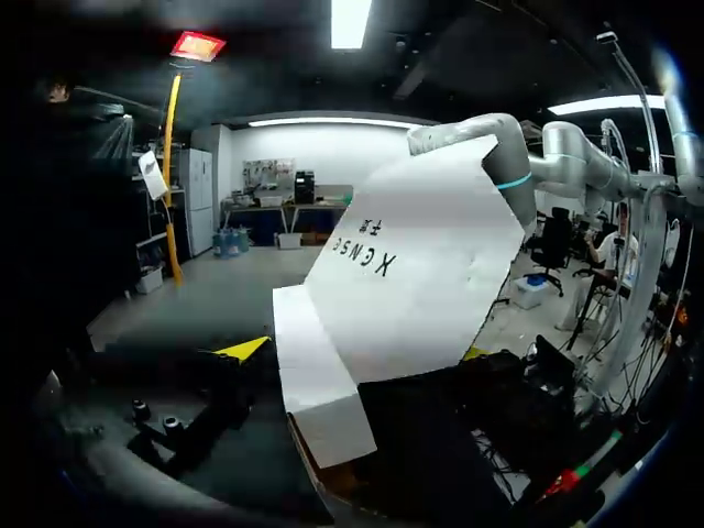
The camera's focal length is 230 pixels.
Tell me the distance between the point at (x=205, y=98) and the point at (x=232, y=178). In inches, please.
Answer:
77.7 inches
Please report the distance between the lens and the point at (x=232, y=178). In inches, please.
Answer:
174.8 inches
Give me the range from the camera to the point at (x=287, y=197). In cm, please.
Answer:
443.3 centimetres
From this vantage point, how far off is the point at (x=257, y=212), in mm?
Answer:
4213 millimetres
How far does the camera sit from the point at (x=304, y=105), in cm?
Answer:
390.1 centimetres
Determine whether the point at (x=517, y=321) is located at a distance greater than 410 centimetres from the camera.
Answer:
no
